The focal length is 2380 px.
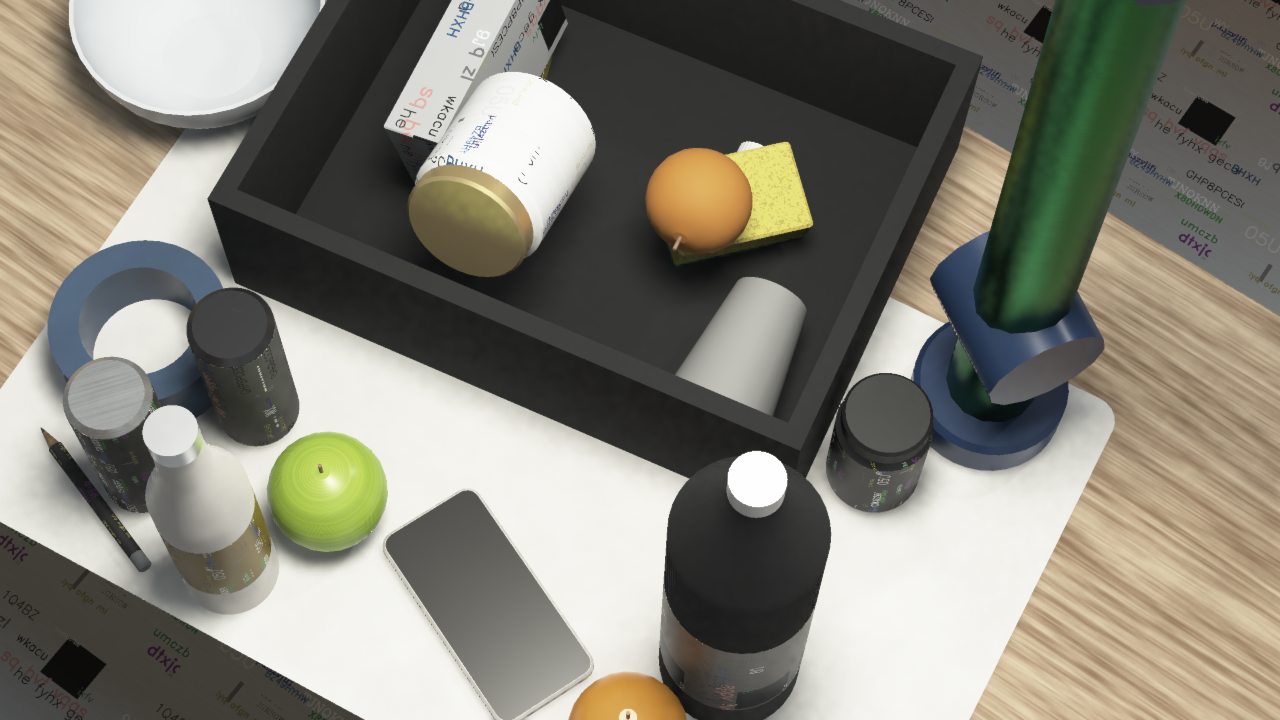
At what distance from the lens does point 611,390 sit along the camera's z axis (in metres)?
1.461

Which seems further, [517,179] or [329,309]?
[329,309]

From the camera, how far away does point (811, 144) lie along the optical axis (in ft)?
5.352

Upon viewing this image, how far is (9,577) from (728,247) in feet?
3.484

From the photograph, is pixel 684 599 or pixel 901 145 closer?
pixel 684 599

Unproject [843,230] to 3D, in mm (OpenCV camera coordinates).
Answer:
(137, -87, 1605)

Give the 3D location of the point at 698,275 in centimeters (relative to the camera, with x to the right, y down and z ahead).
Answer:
(3.9, -5.6, 159.0)

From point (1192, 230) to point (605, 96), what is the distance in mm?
1041

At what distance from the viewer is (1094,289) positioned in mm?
1594

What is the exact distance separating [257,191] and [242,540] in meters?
0.244

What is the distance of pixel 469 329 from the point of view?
58.09 inches

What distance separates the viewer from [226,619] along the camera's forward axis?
4.894 feet

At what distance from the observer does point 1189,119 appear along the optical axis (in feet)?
8.357

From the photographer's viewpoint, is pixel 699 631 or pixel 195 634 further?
pixel 195 634

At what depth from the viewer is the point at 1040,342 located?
4.544 feet

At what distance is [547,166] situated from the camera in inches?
57.35

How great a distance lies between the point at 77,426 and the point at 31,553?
980 mm
